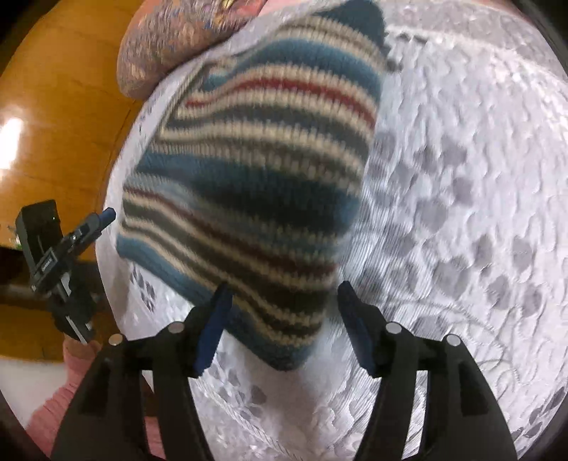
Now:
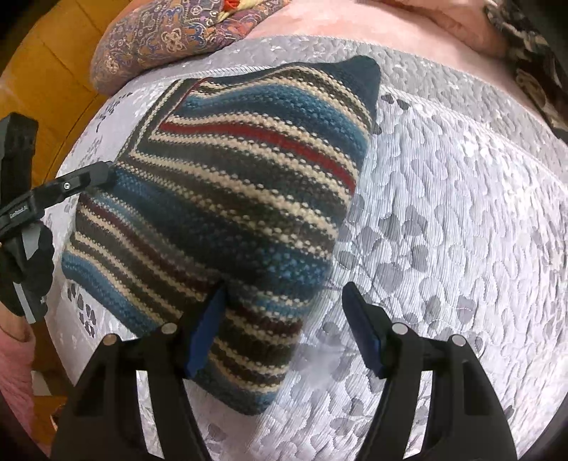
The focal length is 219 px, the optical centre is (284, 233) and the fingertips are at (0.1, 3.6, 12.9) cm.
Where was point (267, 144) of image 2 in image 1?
[271, 92]
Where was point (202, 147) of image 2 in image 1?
[219, 112]
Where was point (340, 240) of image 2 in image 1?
[375, 178]
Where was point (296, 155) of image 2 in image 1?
[299, 94]
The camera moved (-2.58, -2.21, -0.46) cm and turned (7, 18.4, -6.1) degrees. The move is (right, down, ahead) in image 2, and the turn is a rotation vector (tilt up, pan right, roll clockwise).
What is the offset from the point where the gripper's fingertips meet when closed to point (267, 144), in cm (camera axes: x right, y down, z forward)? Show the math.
In image 1: (271, 92)
Lens distortion: large, but it has little effect on this depth
With the camera's turn undone = (271, 92) rotated by (-7, -18.4, 6.1) degrees = (214, 116)
Disparity in x = 214 - 267 = -53 px
Pixels from centre = 214 - 284 = -70 px
Depth = (focal length * move right - pixels from centre * move ahead) / disparity = (219 * (-2.58) - (-70) * (-0.46)) / (-53) = (-565.02 - 32.2) / (-53) = -597.22 / (-53) = 11.3 cm
Right of the camera: about -1.0 cm
Down from the camera: about -4.9 cm
From the fingertips = (right, down, depth) - fingertips = (-1.0, -4.9, 11.3) - (0.1, 3.6, 12.9) = (-1.1, -8.5, -1.6) cm
Between the fingers? no
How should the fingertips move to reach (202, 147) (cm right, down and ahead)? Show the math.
In image 1: (219, 112)
Lens distortion: large, but it has little effect on this depth
With the camera's turn undone = (219, 112) rotated by (-7, -18.4, 6.1) degrees = (153, 120)
Disparity in x = 153 - 202 = -49 px
Pixels from centre = 153 - 284 = -131 px
Depth = (focal length * move right - pixels from centre * move ahead) / disparity = (219 * (-2.58) - (-131) * (-0.46)) / (-49) = (-565.02 - 60.26) / (-49) = -625.28 / (-49) = 12.8 cm
Right of the camera: about -5.4 cm
Down from the camera: about -5.6 cm
From the fingertips = (right, down, depth) - fingertips = (-5.4, -5.6, 12.8) - (0.1, 3.6, 12.9) = (-5.5, -9.2, -0.1) cm
Between the fingers? no
